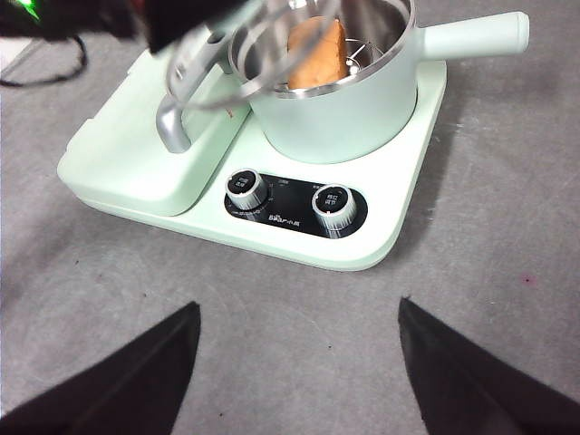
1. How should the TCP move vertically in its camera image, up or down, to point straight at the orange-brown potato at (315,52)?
up
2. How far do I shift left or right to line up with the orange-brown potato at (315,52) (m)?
right: 0.015
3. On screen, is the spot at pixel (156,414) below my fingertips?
yes
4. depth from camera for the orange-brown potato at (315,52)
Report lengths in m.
0.351
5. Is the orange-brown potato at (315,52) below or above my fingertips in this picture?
above
